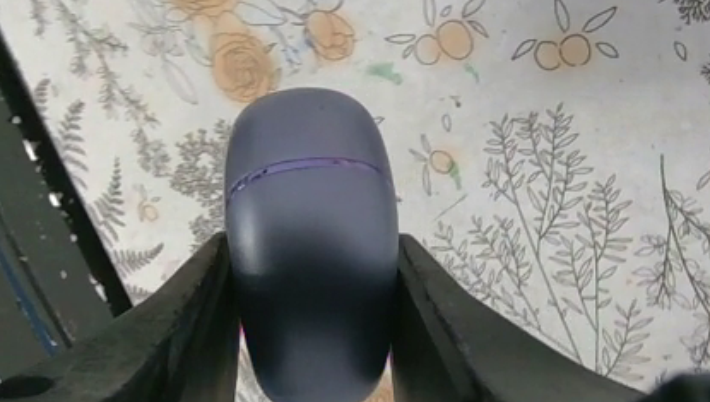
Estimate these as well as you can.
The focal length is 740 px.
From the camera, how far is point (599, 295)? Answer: around 10.0 in
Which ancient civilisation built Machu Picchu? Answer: Machu Picchu was built by the Inca, though in the 15th century rather than in ancient times.
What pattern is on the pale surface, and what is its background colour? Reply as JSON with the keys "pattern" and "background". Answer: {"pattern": "floral", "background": "white"}
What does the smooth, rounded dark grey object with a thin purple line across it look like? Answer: It looks like a closed charging case, such as one for earbuds.
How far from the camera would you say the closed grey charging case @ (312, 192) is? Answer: around 4.2 in
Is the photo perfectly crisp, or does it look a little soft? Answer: The photo looks a little soft, with fine details slightly blurred.
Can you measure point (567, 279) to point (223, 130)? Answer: around 5.4 in
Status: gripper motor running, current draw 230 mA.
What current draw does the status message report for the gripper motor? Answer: The status message reports a current draw of 230 mA.
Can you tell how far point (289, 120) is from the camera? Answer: around 4.5 in
